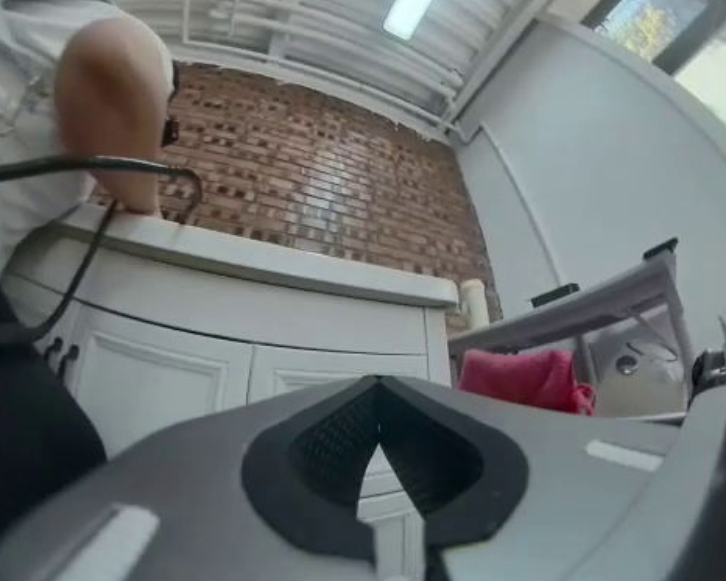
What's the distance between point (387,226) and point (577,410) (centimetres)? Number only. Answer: 114.5
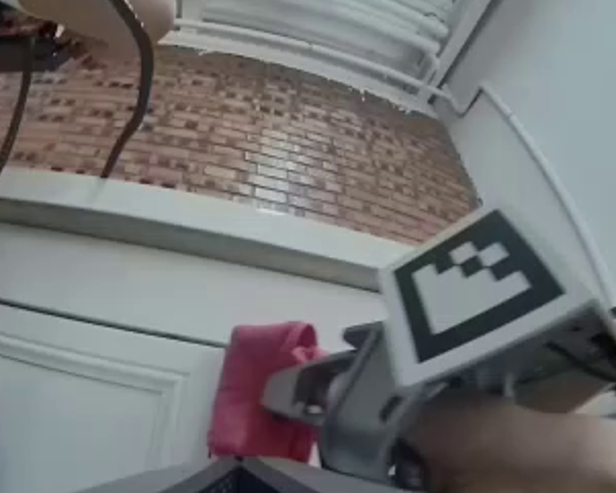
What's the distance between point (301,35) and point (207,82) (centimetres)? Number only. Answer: 96.0
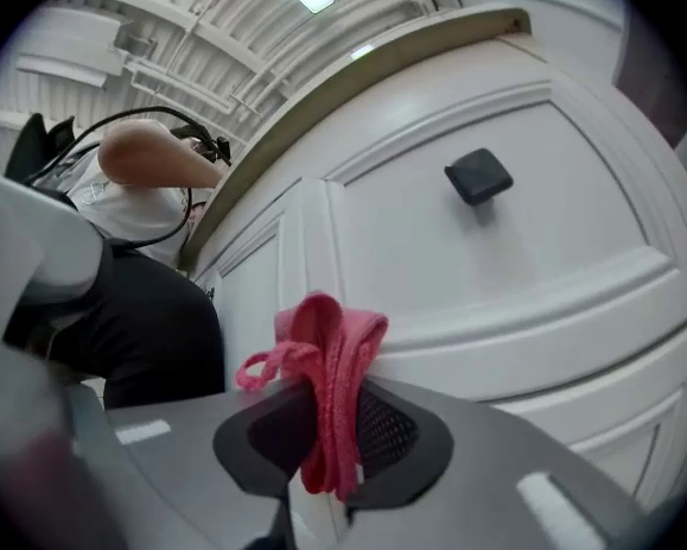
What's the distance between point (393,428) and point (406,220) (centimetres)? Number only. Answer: 11.5
